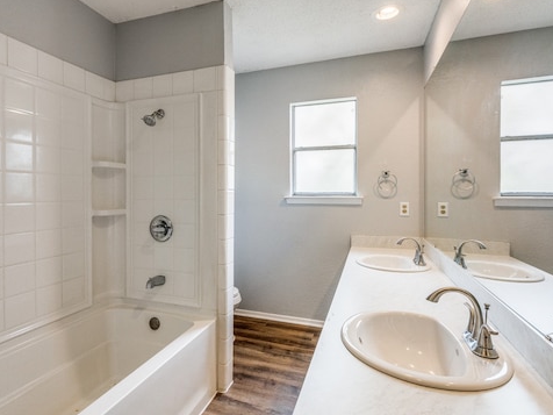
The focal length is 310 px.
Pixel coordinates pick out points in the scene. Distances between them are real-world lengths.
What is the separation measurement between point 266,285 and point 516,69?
2354 millimetres

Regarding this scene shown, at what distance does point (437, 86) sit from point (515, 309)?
159cm

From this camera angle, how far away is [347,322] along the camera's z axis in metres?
1.17

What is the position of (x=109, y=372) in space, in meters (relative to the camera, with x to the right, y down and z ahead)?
(-1.06, 1.04, 1.89)

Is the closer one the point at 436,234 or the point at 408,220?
the point at 436,234

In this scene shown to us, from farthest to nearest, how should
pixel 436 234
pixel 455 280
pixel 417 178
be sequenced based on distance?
pixel 417 178
pixel 436 234
pixel 455 280

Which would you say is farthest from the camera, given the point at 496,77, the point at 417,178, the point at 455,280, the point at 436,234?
the point at 417,178

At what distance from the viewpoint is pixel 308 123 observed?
2.93 metres

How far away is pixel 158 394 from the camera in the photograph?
1386 millimetres

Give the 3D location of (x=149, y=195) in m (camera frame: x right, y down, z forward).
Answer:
(-0.85, -0.08, 1.98)

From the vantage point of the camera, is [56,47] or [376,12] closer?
[56,47]

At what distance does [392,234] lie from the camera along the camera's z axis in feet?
8.89

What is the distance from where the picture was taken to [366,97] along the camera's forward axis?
2704mm

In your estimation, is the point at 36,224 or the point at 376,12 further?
the point at 376,12

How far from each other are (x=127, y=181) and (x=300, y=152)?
158 cm

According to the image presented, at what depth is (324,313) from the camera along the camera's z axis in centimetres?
291

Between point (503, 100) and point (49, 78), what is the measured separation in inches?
85.6

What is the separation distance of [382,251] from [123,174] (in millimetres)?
2025

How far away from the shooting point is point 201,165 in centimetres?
188

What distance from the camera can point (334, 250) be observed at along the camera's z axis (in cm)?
281

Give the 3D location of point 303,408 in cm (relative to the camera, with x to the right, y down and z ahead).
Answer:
(6, 47, 76)

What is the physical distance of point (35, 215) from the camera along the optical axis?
1518 millimetres

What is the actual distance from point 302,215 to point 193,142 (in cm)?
132
